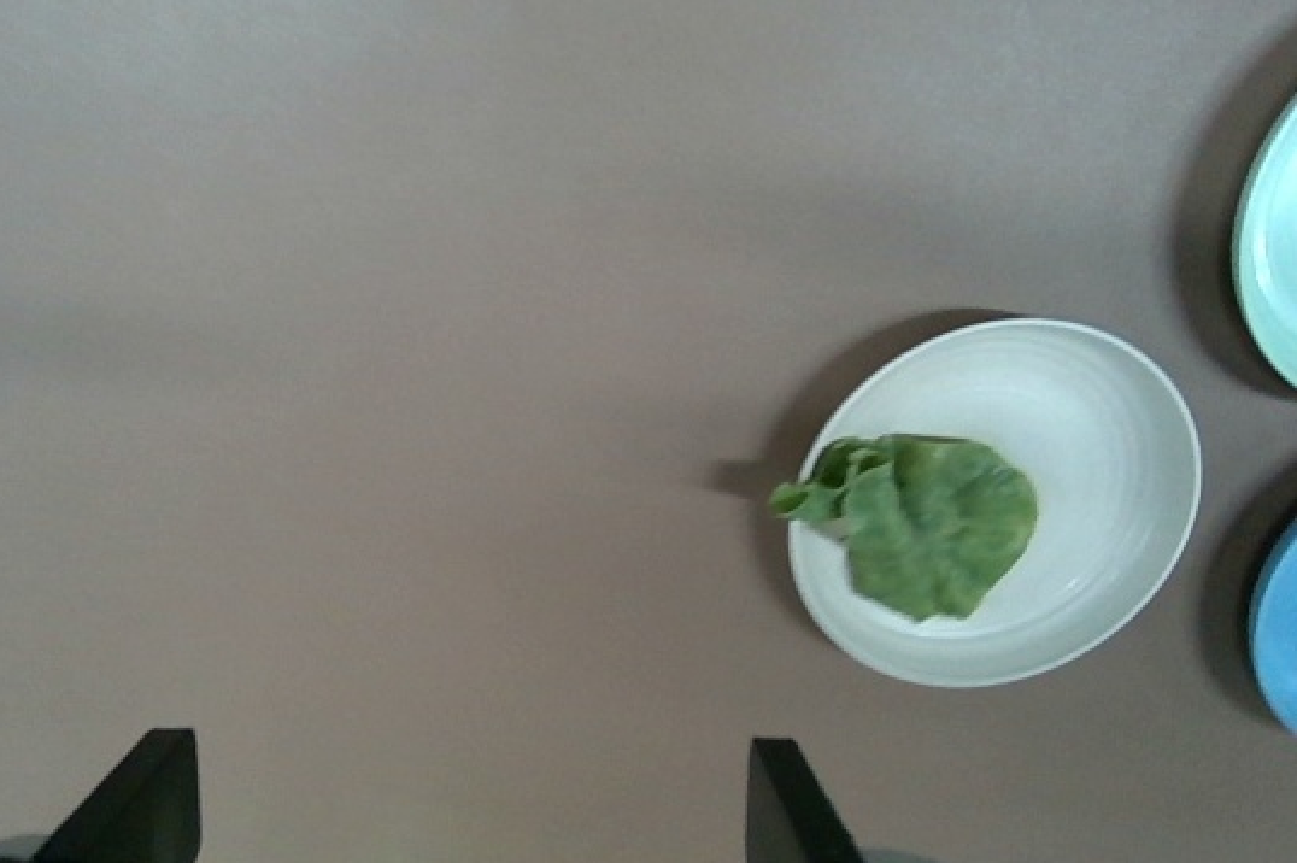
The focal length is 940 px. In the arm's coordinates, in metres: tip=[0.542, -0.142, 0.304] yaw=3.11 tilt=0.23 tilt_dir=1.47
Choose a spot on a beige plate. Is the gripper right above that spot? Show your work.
Beige plate: at (1093, 408)
Where the gripper would land: (520, 357)
Error right in the image ≈ 0.279 m
Error up in the image ≈ -0.028 m
Image right, in the arm's axes = (cos(yaw), sin(yaw)) = (cos(3.11), sin(3.11)) = (-1.000, 0.032)
Image up, in the arm's axes = (-sin(yaw), cos(yaw)) = (-0.032, -1.000)
Move = error right * image right + error up * image up = 0.279 * (-1.000, 0.032) + (-0.028) * (-0.032, -1.000) = (-0.278, 0.037) m
Goal = tip + move = (0.542, -0.142) + (-0.278, 0.037) = (0.264, -0.105) m
Length of the move = sqrt((-0.278)^2 + 0.037^2) = 0.280 m
Lined up (within 0.02 m)? 0.280 >= 0.02, so no
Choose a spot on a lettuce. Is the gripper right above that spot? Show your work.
Lettuce: at (924, 524)
Where the gripper would land: (520, 357)
Error right in the image ≈ 0.201 m
Error up in the image ≈ -0.086 m
Image right, in the arm's axes = (cos(yaw), sin(yaw)) = (cos(3.11), sin(3.11)) = (-1.000, 0.032)
Image up, in the arm's axes = (-sin(yaw), cos(yaw)) = (-0.032, -1.000)
Move = error right * image right + error up * image up = 0.201 * (-1.000, 0.032) + (-0.086) * (-0.032, -1.000) = (-0.198, 0.092) m
Goal = tip + move = (0.542, -0.142) + (-0.198, 0.092) = (0.344, -0.050) m
Length of the move = sqrt((-0.198)^2 + 0.092^2) = 0.218 m
Lined up (within 0.02 m)? 0.218 >= 0.02, so no
